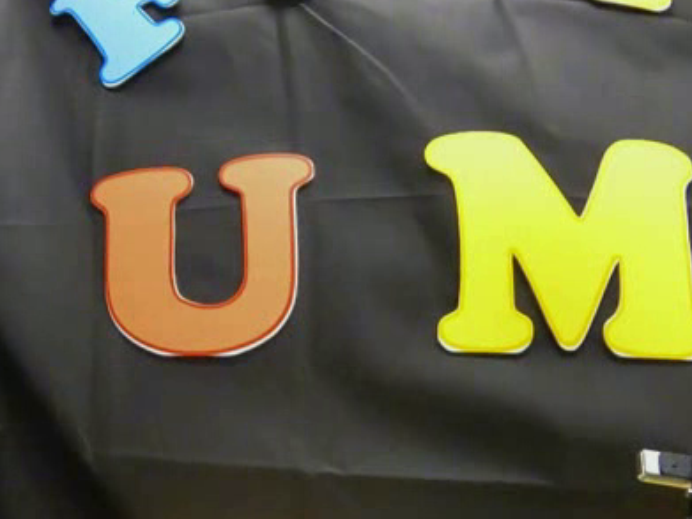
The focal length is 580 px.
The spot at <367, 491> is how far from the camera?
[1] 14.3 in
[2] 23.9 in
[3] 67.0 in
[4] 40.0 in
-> [2]
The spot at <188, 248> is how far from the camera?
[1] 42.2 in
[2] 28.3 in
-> [2]
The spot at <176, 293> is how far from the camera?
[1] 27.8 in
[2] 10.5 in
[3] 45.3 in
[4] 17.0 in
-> [1]
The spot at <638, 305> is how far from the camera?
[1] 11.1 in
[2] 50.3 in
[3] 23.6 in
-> [3]
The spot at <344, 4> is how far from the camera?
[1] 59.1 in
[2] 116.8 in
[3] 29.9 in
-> [3]
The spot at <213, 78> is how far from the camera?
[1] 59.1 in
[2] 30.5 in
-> [2]
